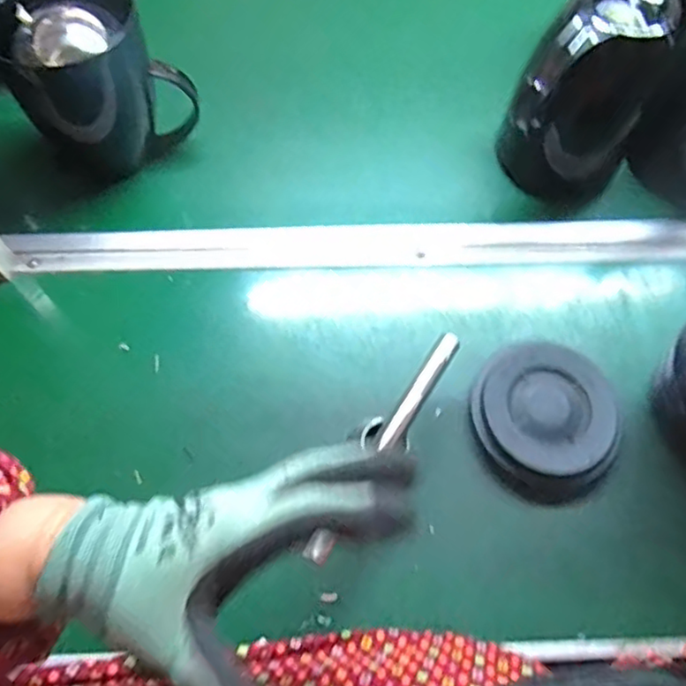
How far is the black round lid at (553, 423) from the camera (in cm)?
54.0
